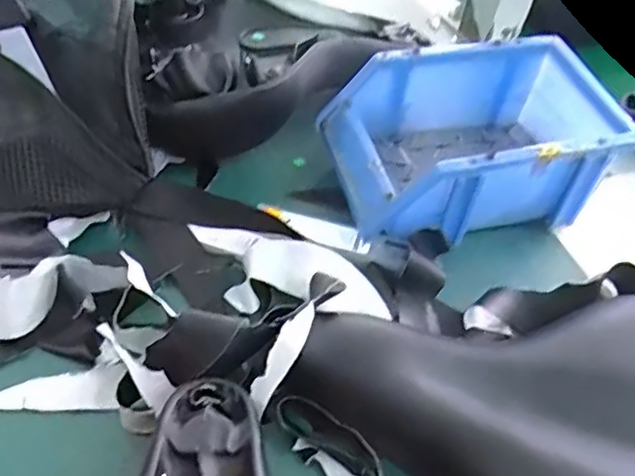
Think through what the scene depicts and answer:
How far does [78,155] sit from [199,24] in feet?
0.484

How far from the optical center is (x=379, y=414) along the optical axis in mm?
298

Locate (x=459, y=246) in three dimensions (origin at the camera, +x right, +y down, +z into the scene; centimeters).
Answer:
(9.7, 0.6, 42.6)

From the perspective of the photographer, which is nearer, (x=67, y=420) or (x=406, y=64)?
(x=67, y=420)

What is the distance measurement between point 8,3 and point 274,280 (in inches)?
12.28

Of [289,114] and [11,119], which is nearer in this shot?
[11,119]

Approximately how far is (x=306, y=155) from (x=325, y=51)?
75 mm

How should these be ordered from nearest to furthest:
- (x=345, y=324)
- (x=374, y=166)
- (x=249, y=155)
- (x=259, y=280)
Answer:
(x=345, y=324), (x=259, y=280), (x=374, y=166), (x=249, y=155)

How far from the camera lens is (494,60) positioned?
1.496 ft

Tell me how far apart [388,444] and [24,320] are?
0.692ft

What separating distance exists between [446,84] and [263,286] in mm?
213

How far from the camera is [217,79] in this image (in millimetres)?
421

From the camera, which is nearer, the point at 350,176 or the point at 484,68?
the point at 350,176

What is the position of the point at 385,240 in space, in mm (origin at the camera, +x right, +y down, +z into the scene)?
(44, 2, 406)

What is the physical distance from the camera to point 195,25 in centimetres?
48.2

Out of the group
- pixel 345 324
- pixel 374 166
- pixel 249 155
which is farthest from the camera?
pixel 249 155

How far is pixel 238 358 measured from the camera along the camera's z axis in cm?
32.9

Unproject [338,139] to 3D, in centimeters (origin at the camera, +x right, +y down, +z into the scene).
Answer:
(1.4, -6.9, 43.8)

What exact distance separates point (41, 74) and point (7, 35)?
0.162 feet

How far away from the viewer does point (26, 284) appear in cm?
34.0

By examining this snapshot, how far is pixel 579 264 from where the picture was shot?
0.427 m

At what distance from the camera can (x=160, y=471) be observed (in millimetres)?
268

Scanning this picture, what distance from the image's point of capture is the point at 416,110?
475 mm
